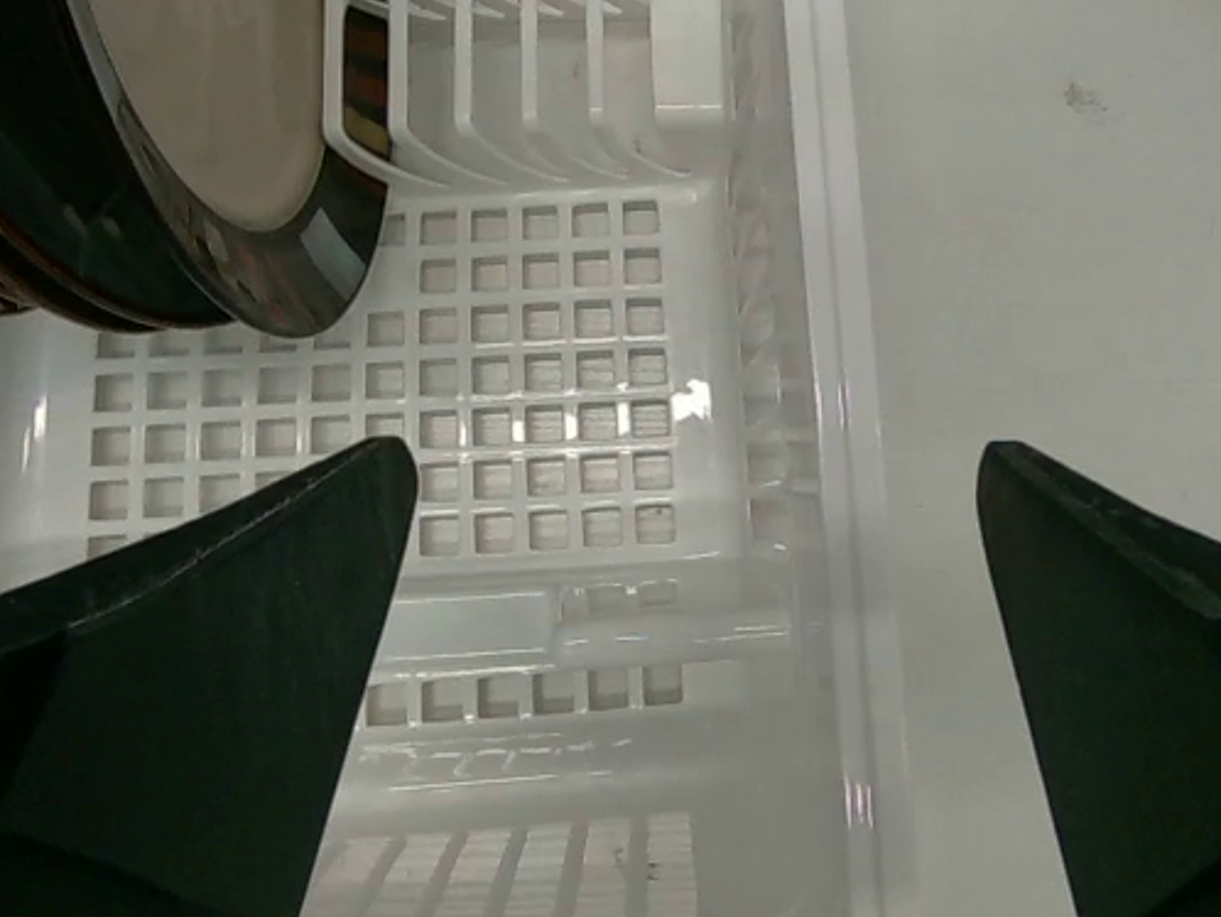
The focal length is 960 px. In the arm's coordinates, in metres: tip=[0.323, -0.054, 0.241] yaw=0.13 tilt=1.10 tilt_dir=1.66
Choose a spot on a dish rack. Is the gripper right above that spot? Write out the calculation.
Dish rack: at (628, 714)
Spot straight below the gripper: (664, 513)
Error right in the image: about -0.012 m
Error up in the image: about -0.073 m
Image right, in the arm's axes = (cos(yaw), sin(yaw)) = (cos(0.13), sin(0.13)) = (0.992, 0.130)
Image up, in the arm's axes = (-sin(yaw), cos(yaw)) = (-0.130, 0.992)
Move = error right * image right + error up * image up = -0.012 * (0.992, 0.130) + (-0.073) * (-0.130, 0.992) = (-0.002, -0.074) m
New position = tip + move = (0.323, -0.054) + (-0.002, -0.074) = (0.321, -0.128) m
Length of the move = sqrt((-0.002)^2 + (-0.074)^2) = 0.074 m
Lined up (within 0.02 m)? 0.074 >= 0.02, so no
